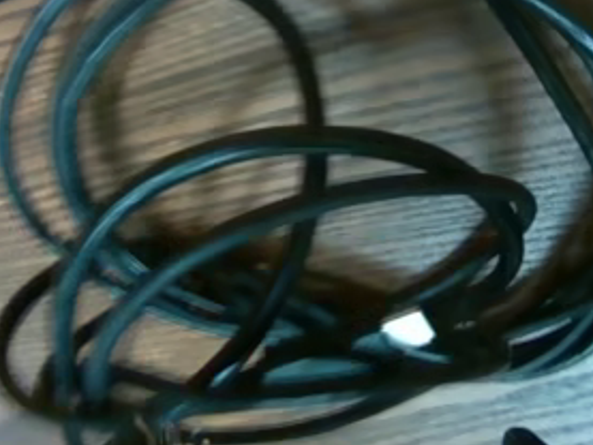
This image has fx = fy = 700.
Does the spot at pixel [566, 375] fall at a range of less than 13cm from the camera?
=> No
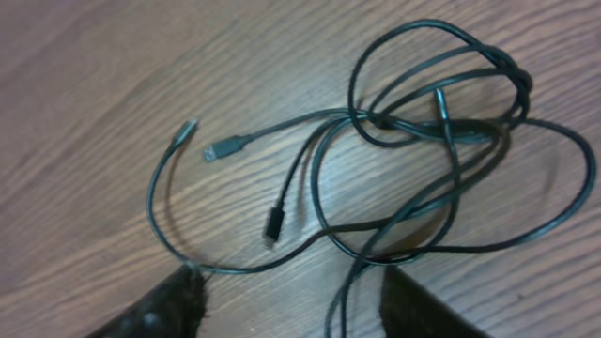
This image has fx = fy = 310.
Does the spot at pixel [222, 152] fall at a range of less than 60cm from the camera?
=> Yes
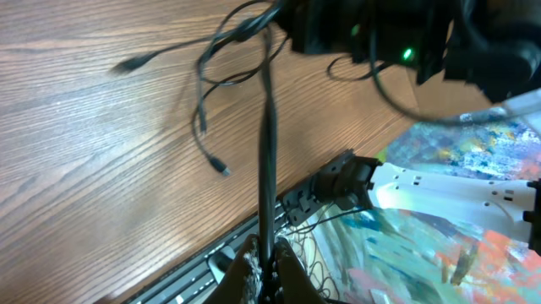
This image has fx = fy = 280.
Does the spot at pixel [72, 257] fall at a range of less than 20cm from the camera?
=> No
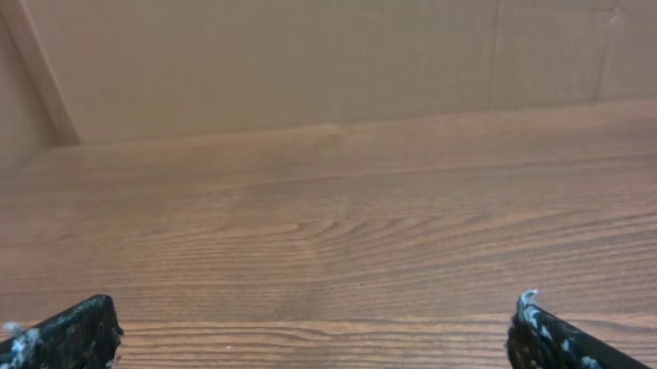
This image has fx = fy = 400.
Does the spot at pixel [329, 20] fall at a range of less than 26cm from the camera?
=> No
